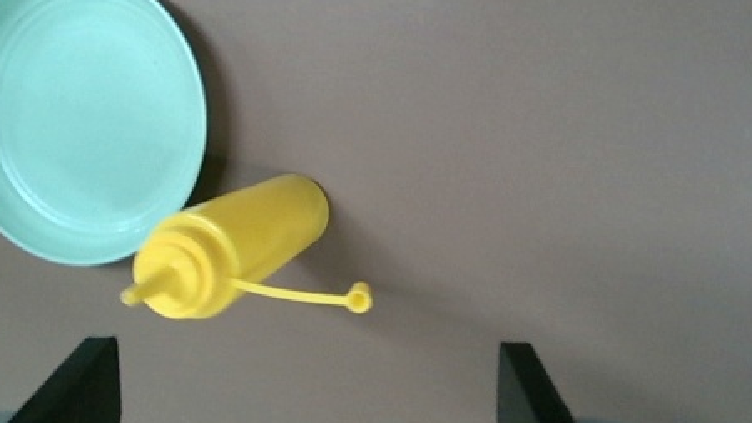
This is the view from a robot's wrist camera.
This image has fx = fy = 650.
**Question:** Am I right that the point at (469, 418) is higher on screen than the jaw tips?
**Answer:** No

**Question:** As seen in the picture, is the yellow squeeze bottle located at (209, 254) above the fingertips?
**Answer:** Yes

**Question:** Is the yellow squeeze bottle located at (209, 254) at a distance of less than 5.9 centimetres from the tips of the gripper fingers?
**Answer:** No

